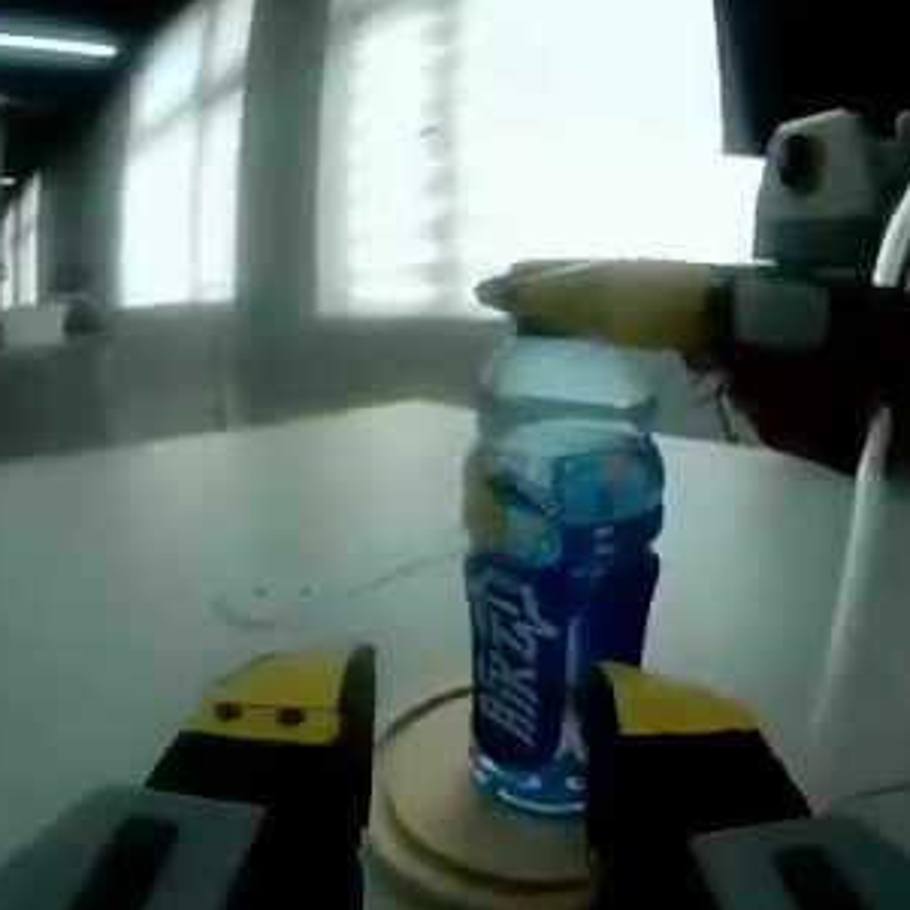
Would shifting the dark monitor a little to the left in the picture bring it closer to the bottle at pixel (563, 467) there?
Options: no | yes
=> yes
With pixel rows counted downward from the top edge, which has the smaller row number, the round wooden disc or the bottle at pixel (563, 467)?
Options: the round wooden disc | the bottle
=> the bottle
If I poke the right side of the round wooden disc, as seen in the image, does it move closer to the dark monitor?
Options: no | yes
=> no
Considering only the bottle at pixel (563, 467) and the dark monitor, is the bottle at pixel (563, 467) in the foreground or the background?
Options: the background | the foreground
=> the foreground
